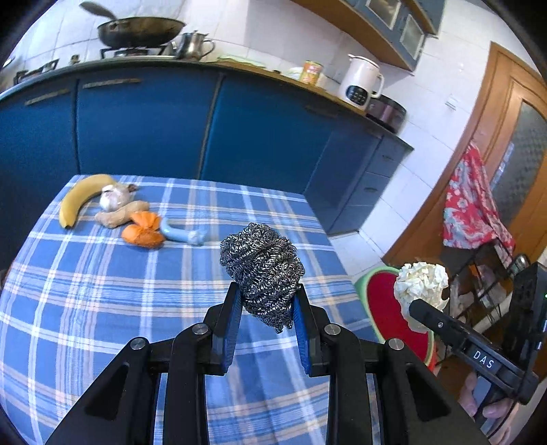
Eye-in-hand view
Input: How far does the camera sit from the surface at x=122, y=183 (centimetres)? Answer in a sentence.
Output: From where the picture was taken, the surface at x=122, y=183 is about 33.0 centimeters away.
Input: The surface at x=202, y=93 or the surface at x=430, y=306, farther from camera? Answer in a sentence.
Output: Checking the surface at x=202, y=93 against the surface at x=430, y=306, the farther from the camera turns out to be the surface at x=202, y=93.
Input: If I'm looking through this camera, how far away is the surface at x=160, y=356 (centimetres)? Answer in a sentence.
Output: Along the camera's viewing axis, the surface at x=160, y=356 is 6.3 centimeters out.
Input: Out of the surface at x=338, y=74 and the surface at x=208, y=123, which is closer in? Answer in a sentence.
Output: Of the surface at x=208, y=123 and the surface at x=338, y=74, the one nearer the lens is the surface at x=208, y=123.
Input: What depth does the camera see the surface at x=149, y=88 at (centimetres)? Answer in a sentence.
Output: The z-distance from the camera to the surface at x=149, y=88 is 35.6 centimeters.
Input: The surface at x=160, y=356 is how far from the surface at x=338, y=74 (centimetres)? Answer in a sentence.
Output: From the surface at x=338, y=74 to the surface at x=160, y=356 it is 152.8 centimeters.
Input: Compute the norm of the vector from the surface at x=202, y=93 to the surface at x=149, y=88. (in centimetres) Answer in a sentence.
Output: The segment joining the surface at x=202, y=93 and the surface at x=149, y=88 has a length of 14.1 centimeters.
